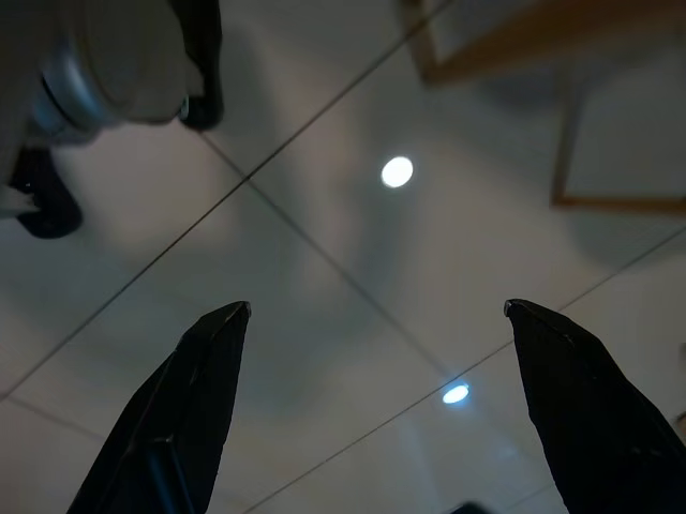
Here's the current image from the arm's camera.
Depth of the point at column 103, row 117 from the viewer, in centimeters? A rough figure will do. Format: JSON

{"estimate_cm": 21}

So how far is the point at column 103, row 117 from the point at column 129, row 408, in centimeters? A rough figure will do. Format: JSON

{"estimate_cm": 19}

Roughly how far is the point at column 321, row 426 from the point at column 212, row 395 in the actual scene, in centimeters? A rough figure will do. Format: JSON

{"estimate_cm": 81}

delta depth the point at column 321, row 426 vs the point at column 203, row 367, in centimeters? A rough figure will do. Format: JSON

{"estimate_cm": 75}

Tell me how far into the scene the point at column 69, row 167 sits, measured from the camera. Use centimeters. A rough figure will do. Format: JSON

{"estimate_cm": 56}

